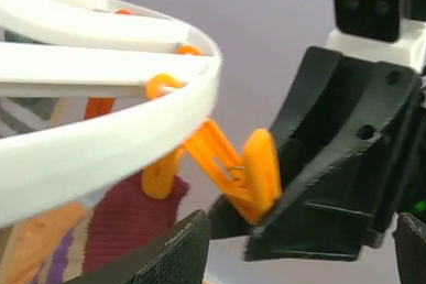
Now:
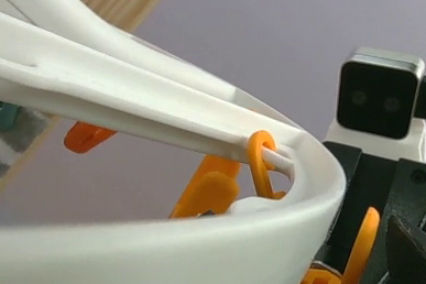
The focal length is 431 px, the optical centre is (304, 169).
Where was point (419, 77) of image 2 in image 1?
moved
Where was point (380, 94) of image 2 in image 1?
moved
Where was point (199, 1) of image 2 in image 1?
out of view
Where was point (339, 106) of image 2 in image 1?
moved
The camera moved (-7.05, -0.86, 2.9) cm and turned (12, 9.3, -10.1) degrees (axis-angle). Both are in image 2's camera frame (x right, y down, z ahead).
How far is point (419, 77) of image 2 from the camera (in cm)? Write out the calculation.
In image 1: it moved, so can't triangulate
Estimated depth ≈ 22.0 cm
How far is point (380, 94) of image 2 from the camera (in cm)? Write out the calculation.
In image 1: it moved, so can't triangulate
Estimated depth ≈ 22.9 cm
